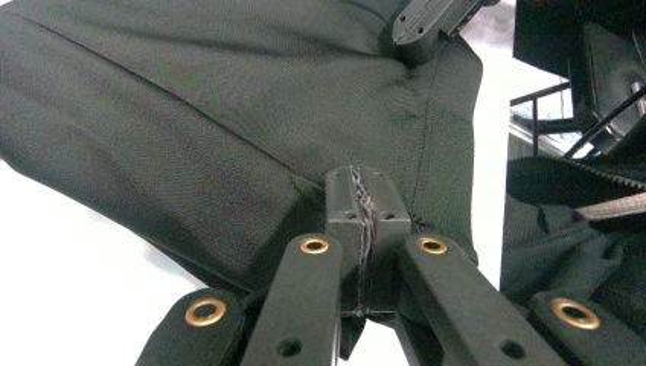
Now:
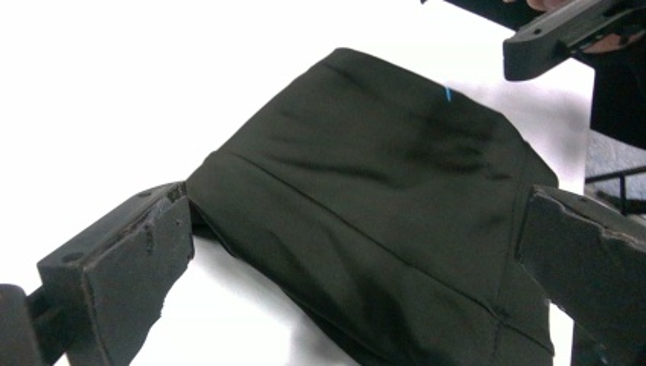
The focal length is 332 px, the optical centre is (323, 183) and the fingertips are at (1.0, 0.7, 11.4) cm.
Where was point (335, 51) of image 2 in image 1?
out of view
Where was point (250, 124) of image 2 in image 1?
out of view
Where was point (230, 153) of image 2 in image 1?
[14, 15]
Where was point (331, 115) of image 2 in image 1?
out of view
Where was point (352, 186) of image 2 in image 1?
[220, 66]
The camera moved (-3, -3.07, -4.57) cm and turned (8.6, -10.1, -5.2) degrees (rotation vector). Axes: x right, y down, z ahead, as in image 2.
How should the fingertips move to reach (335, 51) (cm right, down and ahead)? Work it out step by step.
Same point in image 1: out of view, so can't triangulate
Estimated depth ~ 27.4 cm
Right of the camera ~ 1.1 cm
Down from the camera ~ -11.0 cm
From the fingertips = (right, down, depth) - fingertips = (1.1, -11.0, 27.4) - (1.0, 0.7, 11.4) = (0.1, -11.7, 16.0) cm
Between the fingers? no
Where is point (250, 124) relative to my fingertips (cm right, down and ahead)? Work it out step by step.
Same point in image 1: out of view, so can't triangulate
Estimated depth ~ 20.1 cm
Right of the camera = (x - centre x) * depth / focal length = (250 - 323) * 20.1 / 332 = -4.4 cm
Down from the camera = (y - centre y) * depth / focal length = (124 - 183) * 20.1 / 332 = -3.6 cm
From the fingertips = (right, down, depth) - fingertips = (-4.4, -3.6, 20.1) - (1.0, 0.7, 11.4) = (-5.4, -4.3, 8.7) cm
Between the fingers? no
